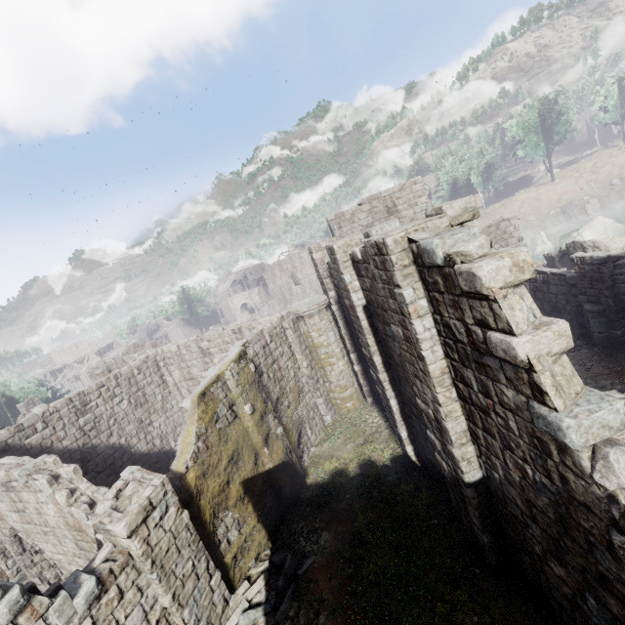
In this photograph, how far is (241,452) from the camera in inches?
420

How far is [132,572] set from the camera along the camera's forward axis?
6.99 meters

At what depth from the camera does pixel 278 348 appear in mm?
14305

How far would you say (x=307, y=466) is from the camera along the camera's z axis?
1386 centimetres

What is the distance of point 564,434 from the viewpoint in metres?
3.85

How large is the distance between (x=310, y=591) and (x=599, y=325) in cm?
1419

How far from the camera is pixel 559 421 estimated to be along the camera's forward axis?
12.6ft

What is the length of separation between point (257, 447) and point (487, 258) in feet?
32.9

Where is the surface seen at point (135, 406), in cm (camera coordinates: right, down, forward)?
(-1001, 532, 1766)

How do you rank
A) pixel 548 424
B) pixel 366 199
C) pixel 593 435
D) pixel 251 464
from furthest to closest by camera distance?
1. pixel 366 199
2. pixel 251 464
3. pixel 548 424
4. pixel 593 435

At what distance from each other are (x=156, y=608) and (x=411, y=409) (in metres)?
8.32

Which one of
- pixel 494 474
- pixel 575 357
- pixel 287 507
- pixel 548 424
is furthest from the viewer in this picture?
pixel 575 357

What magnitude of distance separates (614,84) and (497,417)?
2618 inches

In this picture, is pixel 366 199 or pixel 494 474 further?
pixel 366 199

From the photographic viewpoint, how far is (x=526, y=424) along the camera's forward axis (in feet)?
15.0

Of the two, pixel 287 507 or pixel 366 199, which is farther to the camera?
pixel 366 199

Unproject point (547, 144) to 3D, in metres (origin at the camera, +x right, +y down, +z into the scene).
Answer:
(34.60, -24.81, 46.03)

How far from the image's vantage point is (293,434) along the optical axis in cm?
1369

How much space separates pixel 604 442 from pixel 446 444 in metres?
3.43

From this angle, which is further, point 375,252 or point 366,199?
point 366,199

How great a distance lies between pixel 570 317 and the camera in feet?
47.0

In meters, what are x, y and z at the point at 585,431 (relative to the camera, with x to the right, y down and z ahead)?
(3.27, 1.42, 3.75)

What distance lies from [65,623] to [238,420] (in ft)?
19.2
